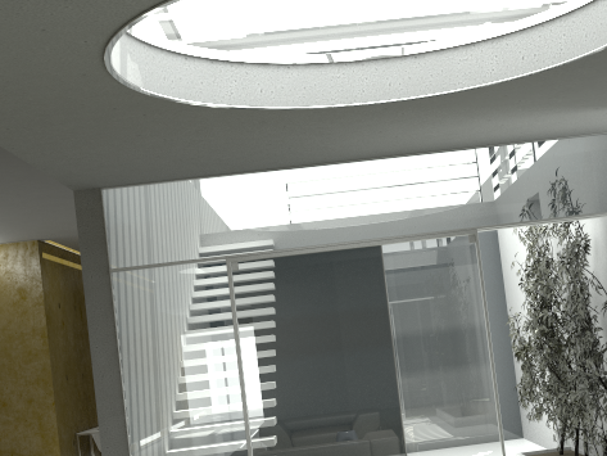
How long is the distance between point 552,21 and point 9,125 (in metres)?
2.84

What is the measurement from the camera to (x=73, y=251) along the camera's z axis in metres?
17.5

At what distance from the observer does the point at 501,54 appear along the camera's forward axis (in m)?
6.11

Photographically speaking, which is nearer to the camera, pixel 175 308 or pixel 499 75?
pixel 499 75

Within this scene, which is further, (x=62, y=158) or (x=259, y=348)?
(x=259, y=348)

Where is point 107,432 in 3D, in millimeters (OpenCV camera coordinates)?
(-1361, 1423, 8012)

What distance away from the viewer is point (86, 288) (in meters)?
8.12

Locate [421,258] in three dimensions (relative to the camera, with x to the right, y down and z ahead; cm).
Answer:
(84, 22, 804)

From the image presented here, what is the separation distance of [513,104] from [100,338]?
3.33 m

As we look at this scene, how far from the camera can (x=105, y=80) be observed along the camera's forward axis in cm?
529

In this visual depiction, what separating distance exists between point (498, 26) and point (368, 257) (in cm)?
244

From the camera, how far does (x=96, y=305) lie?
8.11 metres

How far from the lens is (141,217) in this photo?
26.8 feet

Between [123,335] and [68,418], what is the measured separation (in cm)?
817

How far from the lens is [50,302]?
15.7m

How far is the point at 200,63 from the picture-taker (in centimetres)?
595

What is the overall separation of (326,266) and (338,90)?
79.8 inches

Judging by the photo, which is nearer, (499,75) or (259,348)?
(499,75)

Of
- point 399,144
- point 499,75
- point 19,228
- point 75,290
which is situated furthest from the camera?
point 75,290

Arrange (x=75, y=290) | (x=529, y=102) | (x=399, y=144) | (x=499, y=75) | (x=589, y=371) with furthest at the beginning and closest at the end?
(x=75, y=290)
(x=589, y=371)
(x=399, y=144)
(x=529, y=102)
(x=499, y=75)

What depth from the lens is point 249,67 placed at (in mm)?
6150

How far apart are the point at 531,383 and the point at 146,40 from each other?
5.64 meters

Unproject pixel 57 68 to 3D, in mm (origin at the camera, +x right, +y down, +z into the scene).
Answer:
(-1045, -676, 5016)
